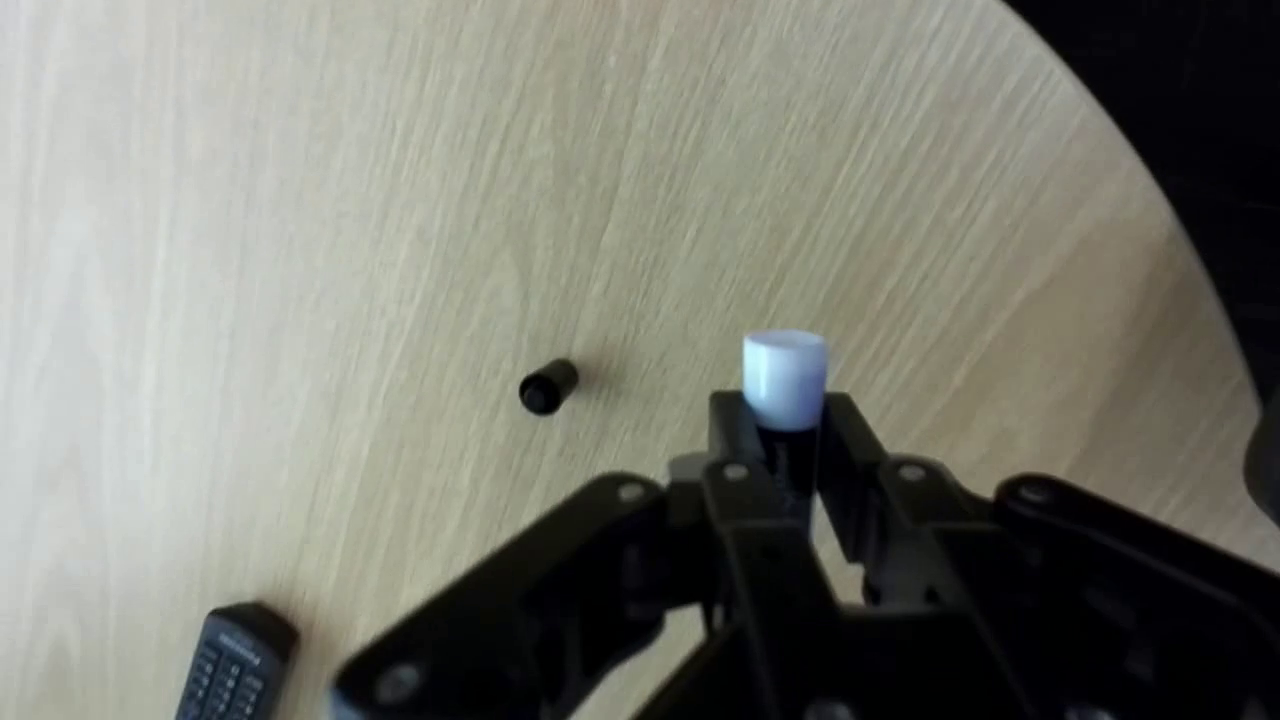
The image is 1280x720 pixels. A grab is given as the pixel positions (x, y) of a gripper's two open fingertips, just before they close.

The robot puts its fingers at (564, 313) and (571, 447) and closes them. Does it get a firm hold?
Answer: Yes

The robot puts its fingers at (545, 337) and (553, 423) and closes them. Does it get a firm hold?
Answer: Yes

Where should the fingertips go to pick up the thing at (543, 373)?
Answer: [[523, 345], [587, 417]]

